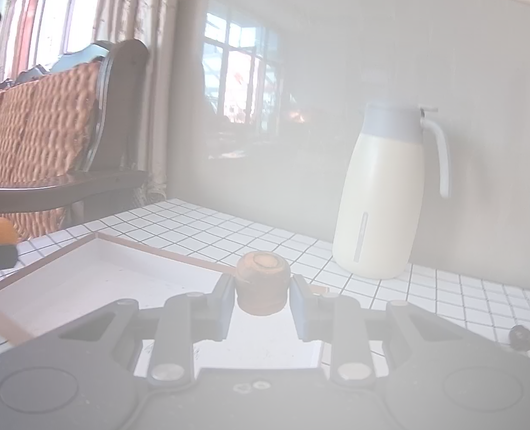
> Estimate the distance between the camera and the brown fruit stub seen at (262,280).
Approximately 134 mm
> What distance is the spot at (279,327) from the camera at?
Approximately 341 mm
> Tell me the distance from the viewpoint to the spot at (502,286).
Approximately 453 mm
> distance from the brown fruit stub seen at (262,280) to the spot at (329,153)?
Approximately 521 mm
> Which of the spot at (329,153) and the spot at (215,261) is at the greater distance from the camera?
The spot at (329,153)
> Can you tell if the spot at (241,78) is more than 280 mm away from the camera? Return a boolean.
True
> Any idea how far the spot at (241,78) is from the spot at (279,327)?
Approximately 552 mm
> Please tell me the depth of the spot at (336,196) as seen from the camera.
Approximately 627 mm
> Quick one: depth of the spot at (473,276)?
Approximately 517 mm
